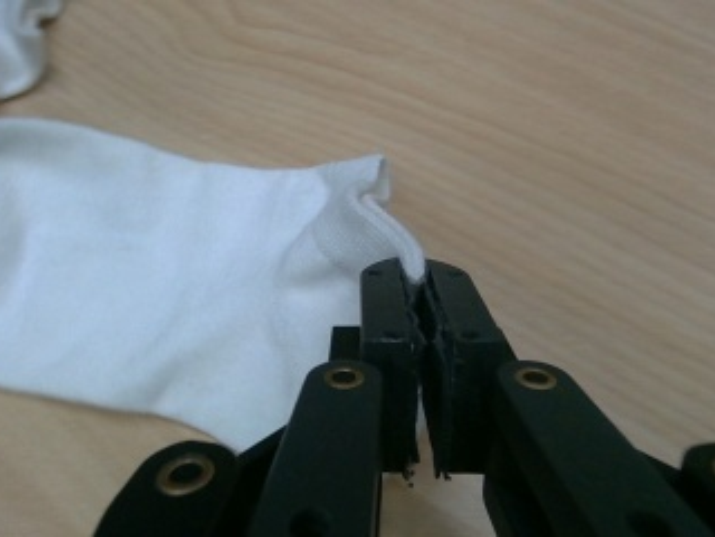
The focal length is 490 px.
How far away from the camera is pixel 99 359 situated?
11.5 cm

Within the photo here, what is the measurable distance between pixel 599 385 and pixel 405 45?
145 mm

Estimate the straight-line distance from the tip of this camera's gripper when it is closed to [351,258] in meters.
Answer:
0.021

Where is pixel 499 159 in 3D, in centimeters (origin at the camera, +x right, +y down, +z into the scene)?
(4.8, -3.7, 16.3)

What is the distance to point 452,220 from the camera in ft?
0.499

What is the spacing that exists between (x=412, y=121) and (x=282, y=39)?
7.0 cm

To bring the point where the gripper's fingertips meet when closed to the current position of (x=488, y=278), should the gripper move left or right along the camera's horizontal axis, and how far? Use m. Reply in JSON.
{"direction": "right", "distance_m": 0.027}

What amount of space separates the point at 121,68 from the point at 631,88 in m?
0.197

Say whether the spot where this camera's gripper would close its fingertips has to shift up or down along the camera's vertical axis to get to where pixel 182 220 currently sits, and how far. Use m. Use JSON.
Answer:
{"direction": "up", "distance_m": 0.021}

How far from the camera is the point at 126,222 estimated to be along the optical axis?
0.145m

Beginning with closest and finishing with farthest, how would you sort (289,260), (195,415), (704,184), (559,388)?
(559,388)
(195,415)
(289,260)
(704,184)

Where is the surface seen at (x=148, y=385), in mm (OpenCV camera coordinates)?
(-46, 26, 109)

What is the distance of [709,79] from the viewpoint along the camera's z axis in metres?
0.177

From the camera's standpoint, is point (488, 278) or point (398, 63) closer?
point (488, 278)

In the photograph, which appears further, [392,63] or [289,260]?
[392,63]

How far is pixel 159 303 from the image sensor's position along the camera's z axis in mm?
125

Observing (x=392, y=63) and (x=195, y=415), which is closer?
(x=195, y=415)

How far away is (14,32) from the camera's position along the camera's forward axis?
0.657ft

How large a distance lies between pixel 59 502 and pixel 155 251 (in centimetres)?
6.6

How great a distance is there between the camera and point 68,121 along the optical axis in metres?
0.182

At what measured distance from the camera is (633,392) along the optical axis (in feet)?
0.407

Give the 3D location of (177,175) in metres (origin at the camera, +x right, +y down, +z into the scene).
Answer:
(-0.059, -0.030, 0.160)

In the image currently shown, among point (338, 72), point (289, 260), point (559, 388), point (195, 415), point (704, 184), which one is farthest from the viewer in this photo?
point (338, 72)

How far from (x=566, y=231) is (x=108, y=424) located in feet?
0.445

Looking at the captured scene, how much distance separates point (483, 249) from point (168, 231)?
0.306ft

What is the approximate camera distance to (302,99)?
0.182 meters

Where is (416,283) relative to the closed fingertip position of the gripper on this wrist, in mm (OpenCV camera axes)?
(1, -3, -11)
